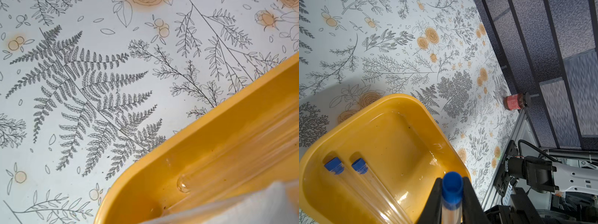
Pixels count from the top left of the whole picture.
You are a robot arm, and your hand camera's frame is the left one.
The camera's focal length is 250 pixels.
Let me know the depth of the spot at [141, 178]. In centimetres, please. I'd say 17.9 centimetres.
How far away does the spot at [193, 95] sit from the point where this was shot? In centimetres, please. Its depth is about 25.9 centimetres.
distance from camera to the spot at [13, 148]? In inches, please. 11.1 inches or so.
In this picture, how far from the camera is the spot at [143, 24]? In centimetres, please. Approximately 29.5 centimetres.
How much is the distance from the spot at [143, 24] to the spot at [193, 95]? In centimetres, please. Approximately 9.5 centimetres.
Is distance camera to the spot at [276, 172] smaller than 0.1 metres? no
